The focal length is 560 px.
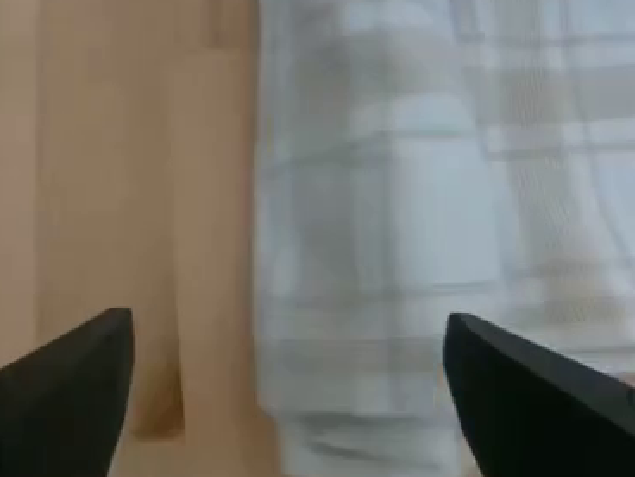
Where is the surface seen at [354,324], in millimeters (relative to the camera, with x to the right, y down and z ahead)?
(10, 25, 172)

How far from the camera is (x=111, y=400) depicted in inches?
3.44

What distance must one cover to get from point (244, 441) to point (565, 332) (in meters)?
0.10

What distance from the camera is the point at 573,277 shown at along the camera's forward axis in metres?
0.19

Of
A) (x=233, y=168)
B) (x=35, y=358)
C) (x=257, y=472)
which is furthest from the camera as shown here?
(x=233, y=168)

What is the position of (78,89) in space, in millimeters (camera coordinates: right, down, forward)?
(-85, -53, 190)

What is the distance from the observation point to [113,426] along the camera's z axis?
0.09m

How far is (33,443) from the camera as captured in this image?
61mm

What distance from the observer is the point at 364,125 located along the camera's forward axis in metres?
0.18

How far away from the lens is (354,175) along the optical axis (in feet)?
0.59

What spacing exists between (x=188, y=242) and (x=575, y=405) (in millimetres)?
129

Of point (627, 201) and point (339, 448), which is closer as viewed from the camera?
point (339, 448)

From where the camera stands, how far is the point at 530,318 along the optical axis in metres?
0.18

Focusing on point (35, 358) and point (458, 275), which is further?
point (458, 275)

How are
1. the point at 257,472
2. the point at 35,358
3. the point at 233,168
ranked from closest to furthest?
1. the point at 35,358
2. the point at 257,472
3. the point at 233,168

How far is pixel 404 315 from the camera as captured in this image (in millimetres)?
172

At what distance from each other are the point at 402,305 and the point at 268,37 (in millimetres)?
104

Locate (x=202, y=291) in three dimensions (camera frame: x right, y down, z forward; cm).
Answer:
(-3.7, 1.7, 17.7)

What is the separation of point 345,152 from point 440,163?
0.03 metres

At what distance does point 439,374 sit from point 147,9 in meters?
0.16

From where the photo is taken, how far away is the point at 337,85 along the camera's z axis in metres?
0.18

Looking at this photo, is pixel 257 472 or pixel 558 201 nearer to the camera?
pixel 257 472

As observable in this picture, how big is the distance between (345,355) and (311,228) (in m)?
0.04
